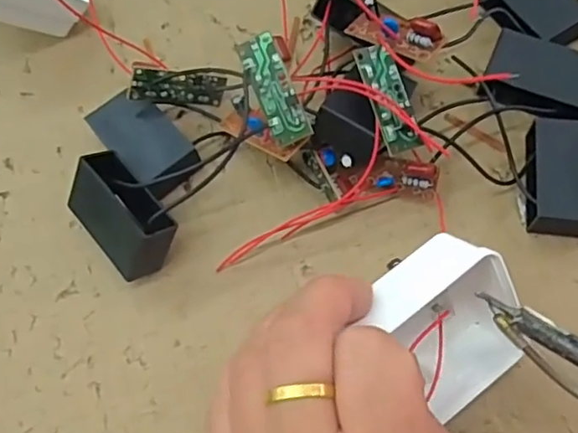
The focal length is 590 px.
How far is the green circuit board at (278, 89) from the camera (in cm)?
23.6
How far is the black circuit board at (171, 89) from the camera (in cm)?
26.7
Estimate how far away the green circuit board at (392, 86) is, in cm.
23.6
